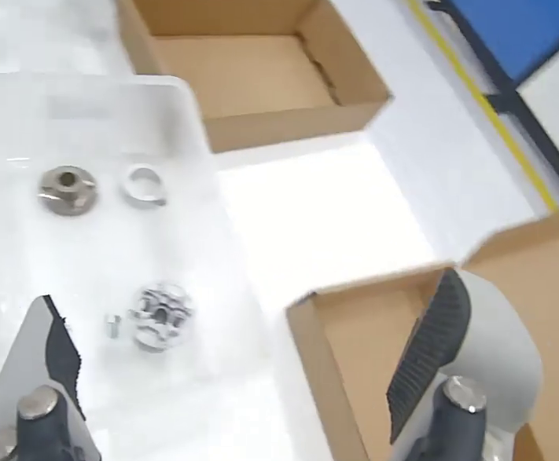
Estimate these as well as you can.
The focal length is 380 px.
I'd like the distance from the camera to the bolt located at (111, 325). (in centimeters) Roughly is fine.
33 centimeters
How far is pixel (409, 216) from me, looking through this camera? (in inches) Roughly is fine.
22 inches
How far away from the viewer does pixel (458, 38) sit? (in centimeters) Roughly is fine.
235 centimeters
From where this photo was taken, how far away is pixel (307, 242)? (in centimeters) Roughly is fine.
46 centimeters
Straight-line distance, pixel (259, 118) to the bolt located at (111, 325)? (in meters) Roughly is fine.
0.29 meters
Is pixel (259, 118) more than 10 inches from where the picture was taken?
yes
